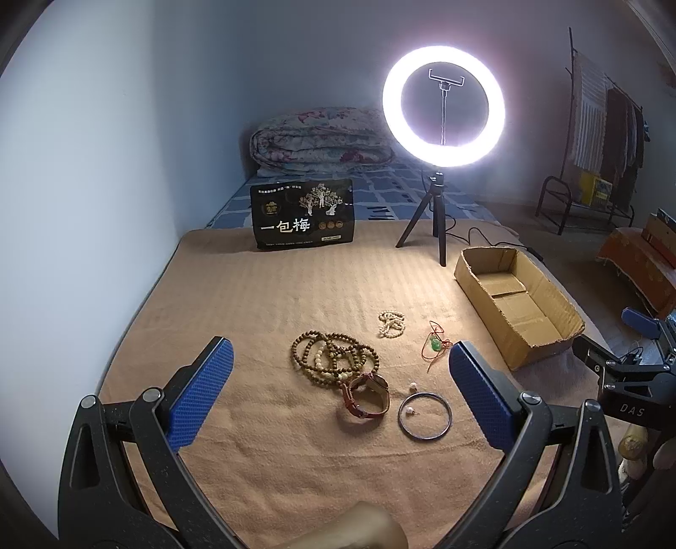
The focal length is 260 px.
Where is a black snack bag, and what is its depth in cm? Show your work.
Location: (302, 212)
Endpoints: (251, 218), (354, 210)
Apparent size = sqrt((354 - 251)^2 + (218 - 210)^2) = 103 px
Real size ≈ 23.6 cm
Distance = focal length * real size / apparent size = 260 * 23.6 / 103 = 59.6 cm
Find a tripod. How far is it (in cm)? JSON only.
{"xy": [443, 101], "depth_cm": 40.6}
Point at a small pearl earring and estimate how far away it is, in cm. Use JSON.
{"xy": [409, 411], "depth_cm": 28.0}
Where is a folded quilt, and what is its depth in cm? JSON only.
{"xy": [321, 137], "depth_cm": 112.4}
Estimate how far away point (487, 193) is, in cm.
181.1
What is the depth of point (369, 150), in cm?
118.1
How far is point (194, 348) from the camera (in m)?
0.357
